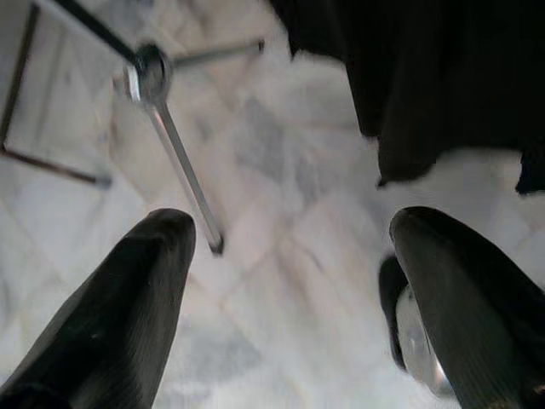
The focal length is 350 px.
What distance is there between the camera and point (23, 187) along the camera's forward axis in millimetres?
879

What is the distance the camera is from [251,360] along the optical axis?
65.2cm

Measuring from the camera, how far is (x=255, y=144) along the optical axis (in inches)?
28.35

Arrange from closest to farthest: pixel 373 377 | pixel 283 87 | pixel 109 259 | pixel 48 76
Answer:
pixel 109 259
pixel 373 377
pixel 283 87
pixel 48 76

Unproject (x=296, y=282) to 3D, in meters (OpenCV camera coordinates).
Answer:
(0.040, 0.148, 0.651)

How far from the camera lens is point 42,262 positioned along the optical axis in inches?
32.75

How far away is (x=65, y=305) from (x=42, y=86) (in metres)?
1.074

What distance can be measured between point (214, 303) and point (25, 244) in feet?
1.771

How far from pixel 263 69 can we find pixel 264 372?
623mm

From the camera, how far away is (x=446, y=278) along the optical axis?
7.4 centimetres

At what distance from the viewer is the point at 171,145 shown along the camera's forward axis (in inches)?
18.55

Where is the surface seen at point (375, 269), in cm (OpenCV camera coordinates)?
(17.9, 11.8, 61.7)

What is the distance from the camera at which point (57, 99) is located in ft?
2.900

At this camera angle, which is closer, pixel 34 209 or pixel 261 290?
pixel 261 290

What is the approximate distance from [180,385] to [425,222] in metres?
0.737

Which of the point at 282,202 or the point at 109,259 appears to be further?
the point at 282,202

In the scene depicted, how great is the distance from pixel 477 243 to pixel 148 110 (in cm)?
41.8

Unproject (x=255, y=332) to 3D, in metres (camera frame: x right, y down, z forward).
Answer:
(-0.039, 0.246, 0.657)

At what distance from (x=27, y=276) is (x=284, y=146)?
27.85 inches

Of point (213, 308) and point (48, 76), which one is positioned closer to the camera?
point (213, 308)

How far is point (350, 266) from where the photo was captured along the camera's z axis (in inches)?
24.79

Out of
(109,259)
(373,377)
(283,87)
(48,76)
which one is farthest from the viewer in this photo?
(48,76)

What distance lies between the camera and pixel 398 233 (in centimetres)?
9.8
